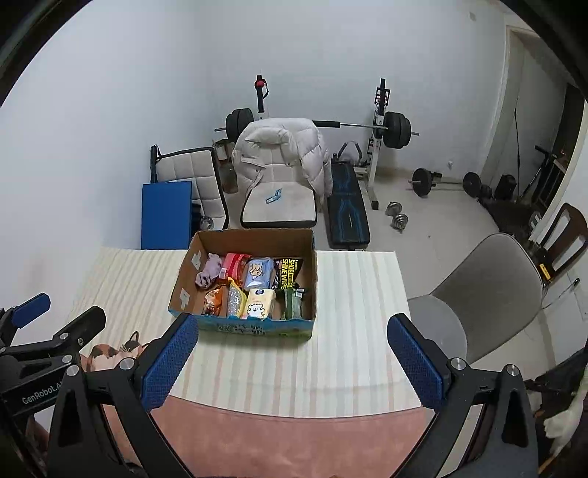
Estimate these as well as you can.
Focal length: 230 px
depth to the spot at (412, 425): 33.3 cm
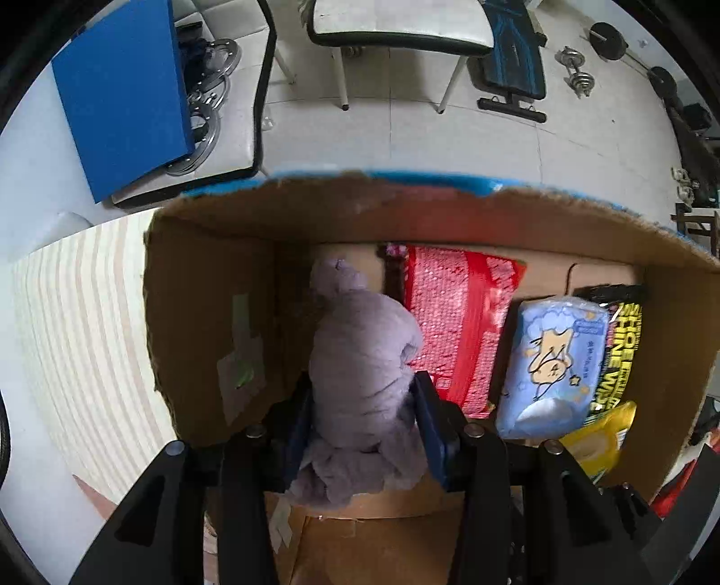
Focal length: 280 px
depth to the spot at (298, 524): 16.7 cm
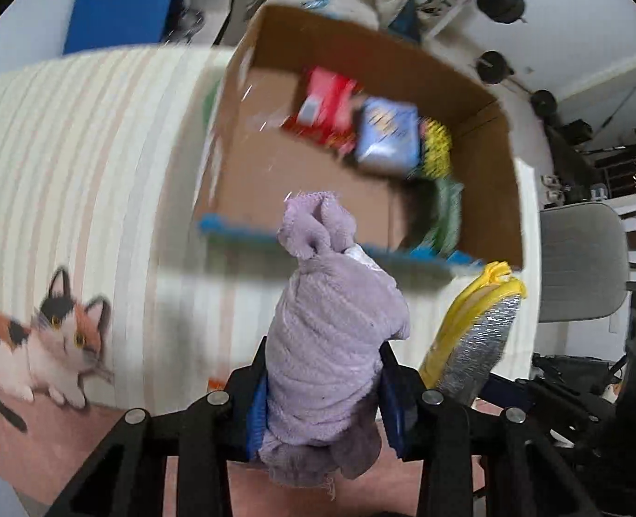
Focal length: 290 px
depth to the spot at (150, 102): 26.3 cm
